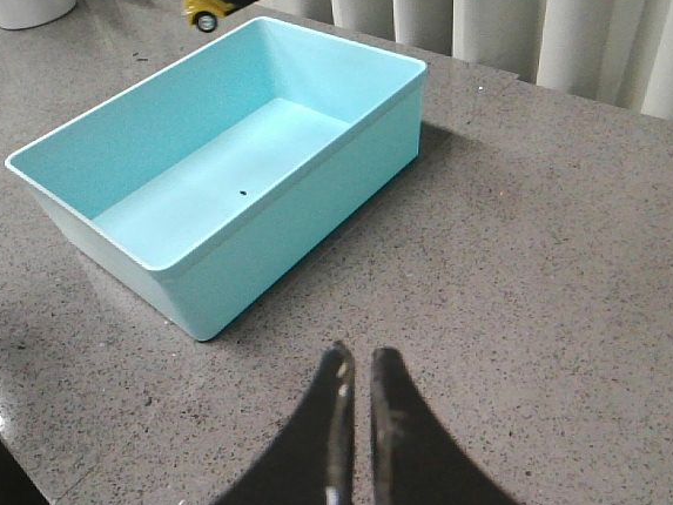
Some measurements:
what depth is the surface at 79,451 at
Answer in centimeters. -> 42.3
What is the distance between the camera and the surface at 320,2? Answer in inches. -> 34.1
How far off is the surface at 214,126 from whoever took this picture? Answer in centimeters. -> 66.4
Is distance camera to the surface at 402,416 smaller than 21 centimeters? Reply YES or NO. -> YES
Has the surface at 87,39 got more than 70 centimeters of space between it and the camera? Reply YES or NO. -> YES
